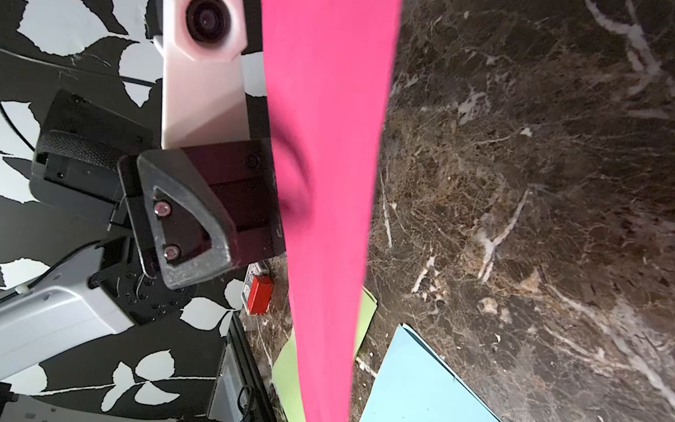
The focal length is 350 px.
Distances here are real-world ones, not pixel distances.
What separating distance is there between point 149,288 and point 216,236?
16.7 centimetres

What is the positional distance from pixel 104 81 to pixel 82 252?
1.337ft

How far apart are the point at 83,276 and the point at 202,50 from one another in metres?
0.188

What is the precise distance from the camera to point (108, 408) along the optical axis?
70.2cm

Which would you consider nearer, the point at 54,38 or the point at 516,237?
the point at 516,237

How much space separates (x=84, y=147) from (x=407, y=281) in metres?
0.272

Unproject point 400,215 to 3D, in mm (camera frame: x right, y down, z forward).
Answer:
(64, 6, 361)

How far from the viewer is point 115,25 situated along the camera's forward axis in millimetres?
547

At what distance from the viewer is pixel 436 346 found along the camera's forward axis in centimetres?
29.2

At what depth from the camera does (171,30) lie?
0.150 m

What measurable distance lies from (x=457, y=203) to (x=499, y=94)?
8.6 cm

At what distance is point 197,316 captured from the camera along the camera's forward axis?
73.4cm

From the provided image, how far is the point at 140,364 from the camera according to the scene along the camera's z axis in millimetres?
708

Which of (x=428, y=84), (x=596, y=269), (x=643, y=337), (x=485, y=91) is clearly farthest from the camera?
(x=428, y=84)

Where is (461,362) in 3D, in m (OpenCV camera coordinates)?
(0.098, 0.112, 0.269)

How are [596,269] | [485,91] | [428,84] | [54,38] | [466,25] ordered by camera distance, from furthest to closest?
[54,38] → [428,84] → [466,25] → [485,91] → [596,269]

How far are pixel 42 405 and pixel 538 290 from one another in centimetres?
49.1

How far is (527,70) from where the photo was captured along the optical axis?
27.5 centimetres

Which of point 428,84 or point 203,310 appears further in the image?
point 203,310

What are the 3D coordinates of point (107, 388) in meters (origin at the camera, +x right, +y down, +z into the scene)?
(-0.482, 0.347, 0.689)

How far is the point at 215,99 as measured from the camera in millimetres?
171

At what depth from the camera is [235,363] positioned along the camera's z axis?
69.5cm
